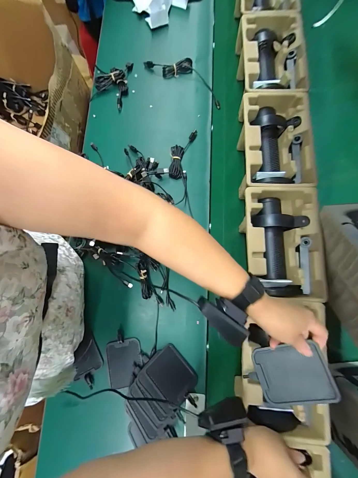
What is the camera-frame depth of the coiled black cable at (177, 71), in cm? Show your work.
Edges: (143, 62), (220, 105)
True size across the line of sight ≈ 25.4 cm
Apparent size = sqrt((220 - 143)^2 + (105 - 62)^2) = 88 px
Focal length ≈ 200 px
Depth = focal length * true size / apparent size = 200 * 25.4 / 88 = 57.7 cm
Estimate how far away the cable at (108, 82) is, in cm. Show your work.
Edges: (119, 68), (119, 111)
True size across the line of sight ≈ 12.1 cm
Apparent size = 111 - 68 = 43 px
Depth = focal length * true size / apparent size = 200 * 12.1 / 43 = 56.3 cm
